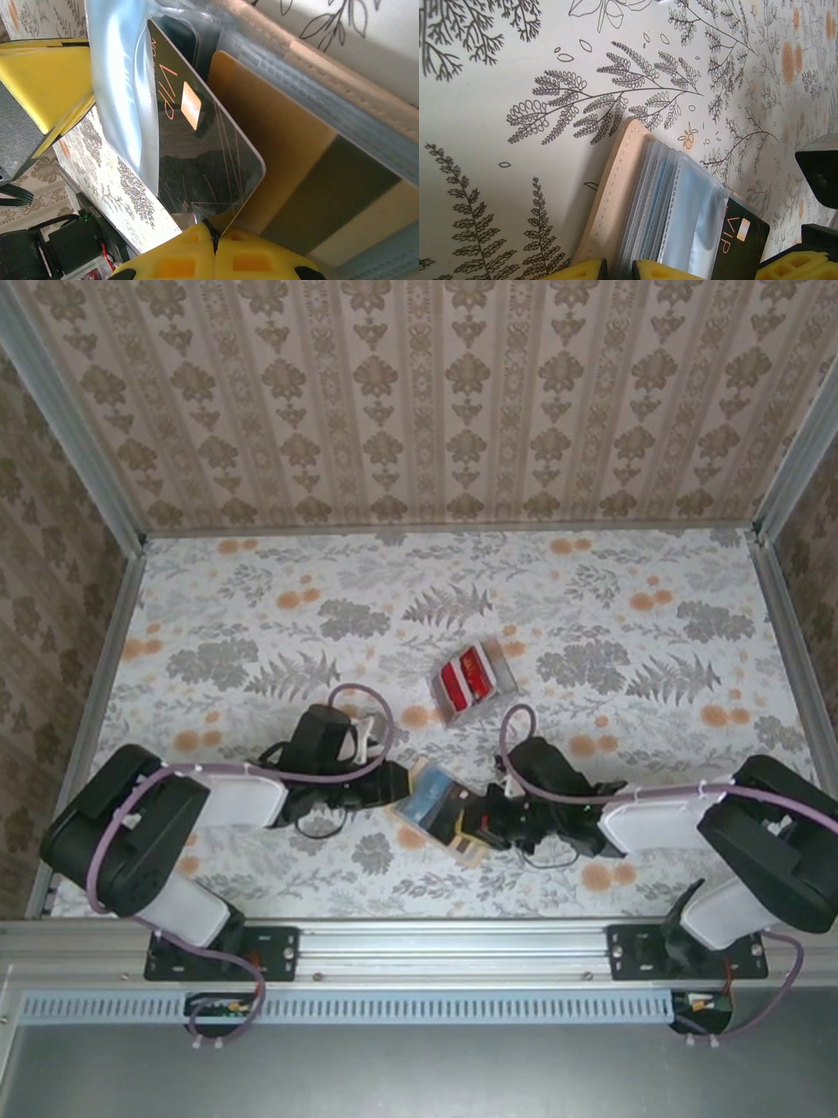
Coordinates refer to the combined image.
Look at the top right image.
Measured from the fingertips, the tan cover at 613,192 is 1 inch away.
